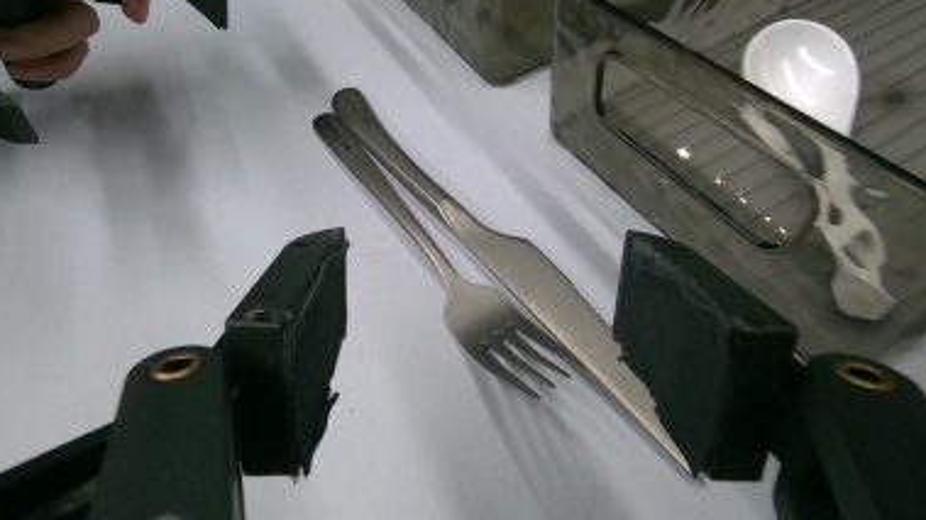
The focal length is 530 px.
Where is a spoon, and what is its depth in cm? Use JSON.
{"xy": [797, 57], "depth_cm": 22.2}
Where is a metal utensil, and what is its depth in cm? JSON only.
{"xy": [526, 269], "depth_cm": 19.9}
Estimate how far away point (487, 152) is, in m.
0.245
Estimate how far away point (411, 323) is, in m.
0.195
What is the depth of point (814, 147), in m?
0.125
